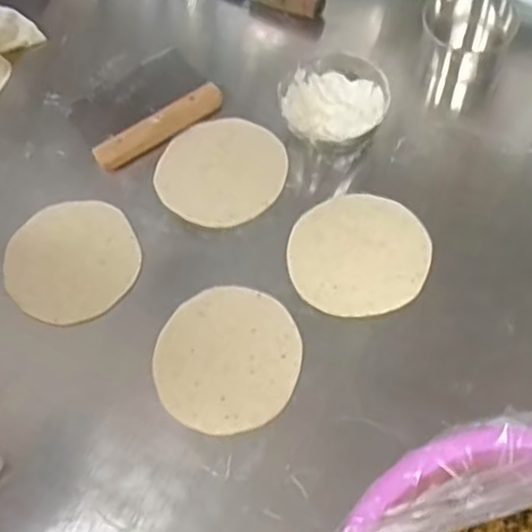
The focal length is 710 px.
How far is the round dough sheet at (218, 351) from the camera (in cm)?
63.8
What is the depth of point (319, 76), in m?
0.707
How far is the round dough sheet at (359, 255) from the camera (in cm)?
67.8
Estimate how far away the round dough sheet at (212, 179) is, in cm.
73.8
